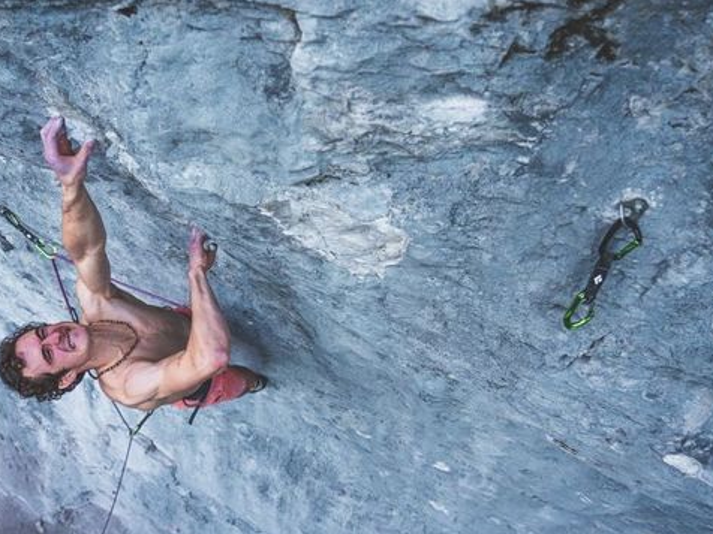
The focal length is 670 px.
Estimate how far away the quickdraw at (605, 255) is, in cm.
179.4
